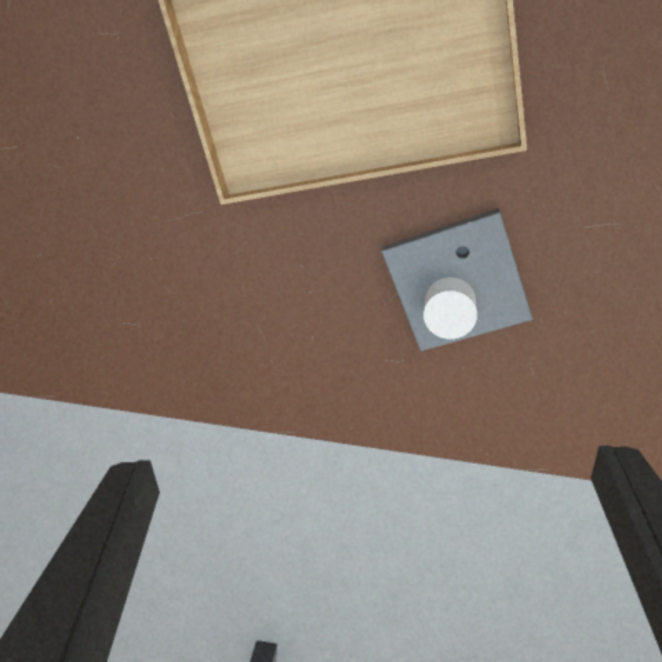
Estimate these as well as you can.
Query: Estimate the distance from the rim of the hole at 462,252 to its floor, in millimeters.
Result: 7
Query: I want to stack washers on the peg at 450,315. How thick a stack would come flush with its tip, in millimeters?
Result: 19
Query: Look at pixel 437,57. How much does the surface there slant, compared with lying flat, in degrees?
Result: 0
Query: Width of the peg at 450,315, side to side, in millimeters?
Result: 28
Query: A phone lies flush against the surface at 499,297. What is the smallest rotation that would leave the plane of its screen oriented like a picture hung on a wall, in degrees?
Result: 90
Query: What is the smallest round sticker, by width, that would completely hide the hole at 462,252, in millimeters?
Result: 7
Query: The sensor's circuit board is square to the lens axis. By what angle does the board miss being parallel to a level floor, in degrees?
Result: 29
